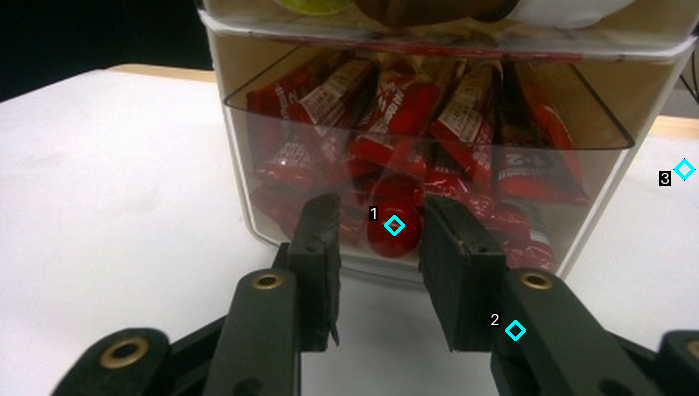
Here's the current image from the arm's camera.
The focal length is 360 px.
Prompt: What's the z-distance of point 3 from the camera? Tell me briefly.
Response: 0.238 m, roughly.

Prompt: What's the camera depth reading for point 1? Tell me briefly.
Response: 0.085 m.

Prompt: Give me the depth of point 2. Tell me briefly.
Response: Approximately 0.062 m.

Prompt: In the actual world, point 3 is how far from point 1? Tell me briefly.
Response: About 0.264 m, straight-line.

